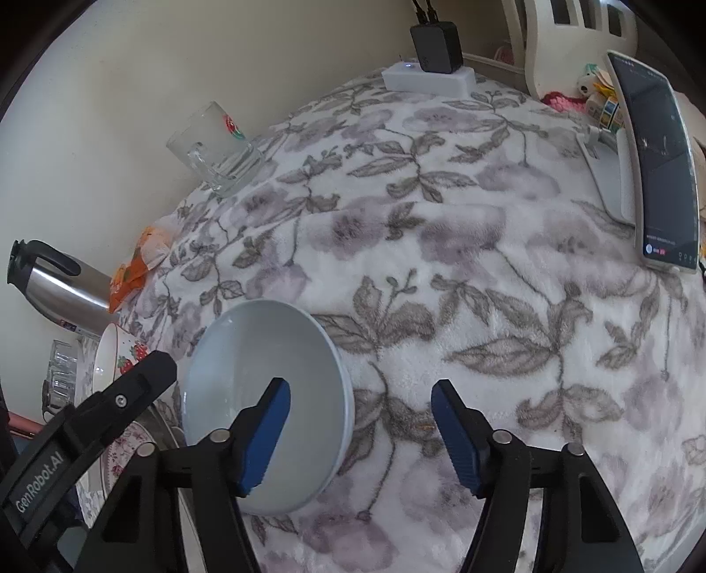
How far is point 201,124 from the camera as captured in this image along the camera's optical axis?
0.209 m

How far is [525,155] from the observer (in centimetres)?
16.9

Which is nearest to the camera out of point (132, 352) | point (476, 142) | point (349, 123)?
point (476, 142)

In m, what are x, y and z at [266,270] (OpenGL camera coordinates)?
(-0.078, 0.034, -0.220)

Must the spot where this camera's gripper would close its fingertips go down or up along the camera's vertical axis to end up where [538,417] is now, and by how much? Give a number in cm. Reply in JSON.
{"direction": "down", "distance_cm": 2.1}

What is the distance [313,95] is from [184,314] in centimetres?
40.3

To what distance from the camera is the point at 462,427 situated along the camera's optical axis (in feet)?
0.258

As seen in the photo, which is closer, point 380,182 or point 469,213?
point 469,213

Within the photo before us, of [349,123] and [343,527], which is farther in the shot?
[349,123]

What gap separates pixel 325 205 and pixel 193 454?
8.30 inches

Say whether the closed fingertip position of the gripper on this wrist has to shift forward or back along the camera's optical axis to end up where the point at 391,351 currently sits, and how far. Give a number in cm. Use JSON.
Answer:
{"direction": "forward", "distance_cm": 2.9}

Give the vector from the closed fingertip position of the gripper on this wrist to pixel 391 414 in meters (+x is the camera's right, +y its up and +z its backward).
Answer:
(0.018, -0.023, -0.016)

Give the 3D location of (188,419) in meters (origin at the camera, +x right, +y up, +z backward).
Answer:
(-0.106, -0.068, -0.135)

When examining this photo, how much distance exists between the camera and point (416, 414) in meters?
0.141

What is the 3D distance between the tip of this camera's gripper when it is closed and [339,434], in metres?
0.032

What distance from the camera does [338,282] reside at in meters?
0.188

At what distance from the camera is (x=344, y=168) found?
233 millimetres

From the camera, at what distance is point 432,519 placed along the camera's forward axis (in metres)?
0.115

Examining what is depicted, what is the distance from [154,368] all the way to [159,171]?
0.450m

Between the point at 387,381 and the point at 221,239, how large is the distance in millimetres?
236

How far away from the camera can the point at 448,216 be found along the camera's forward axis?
0.173 meters

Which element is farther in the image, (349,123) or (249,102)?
(249,102)

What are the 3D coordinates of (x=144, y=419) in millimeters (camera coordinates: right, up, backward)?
(-163, -83, -147)

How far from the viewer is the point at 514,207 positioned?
0.157 m

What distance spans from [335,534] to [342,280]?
0.174 meters

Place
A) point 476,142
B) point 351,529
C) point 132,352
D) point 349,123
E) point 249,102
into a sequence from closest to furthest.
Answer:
point 351,529 < point 476,142 < point 132,352 < point 349,123 < point 249,102

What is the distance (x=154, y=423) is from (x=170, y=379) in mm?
75
